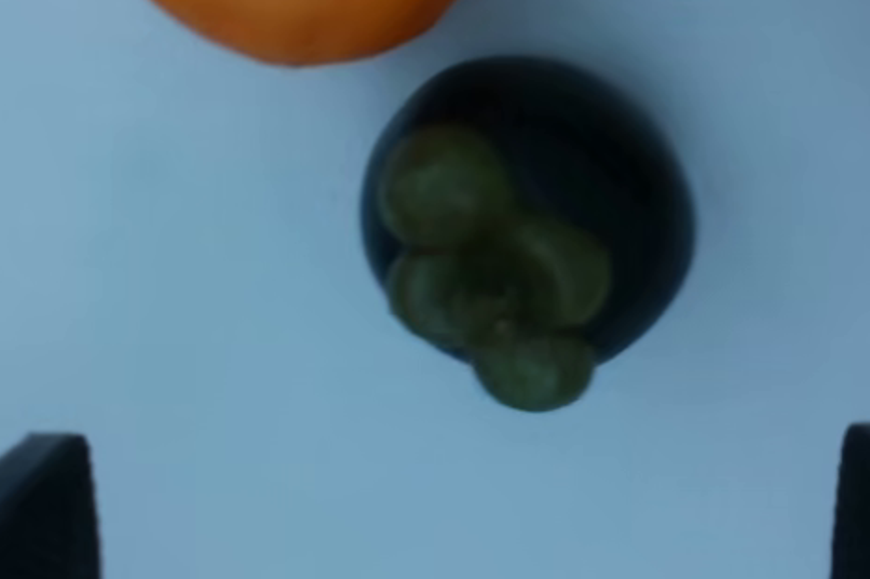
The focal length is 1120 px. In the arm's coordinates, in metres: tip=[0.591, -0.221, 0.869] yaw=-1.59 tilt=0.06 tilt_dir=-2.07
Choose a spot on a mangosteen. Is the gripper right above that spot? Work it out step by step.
Mangosteen: pixel (528, 224)
Where the gripper would land: (432, 200)
Gap right in the picture ≈ 0.016 m
Gap up in the picture ≈ -0.004 m
Picture right, in the arm's axes = (cos(yaw), sin(yaw)) = (cos(-1.59), sin(-1.59)) = (-0.019, -1.000)
Picture up, in the arm's axes = (-sin(yaw), cos(yaw)) = (1.000, -0.019)
Move = gap right × picture right + gap up × picture up = 0.016 × (-0.019, -1.000) + (-0.004) × (1.000, -0.019) = (-0.004, -0.016) m
Target = tip + move = (0.591, -0.221) + (-0.004, -0.016) = (0.587, -0.237) m
Distance to move = √((-0.004)² + (-0.016)²) = 0.016 m
Lined up (within 0.02 m)? 0.016 < 0.02, so yes
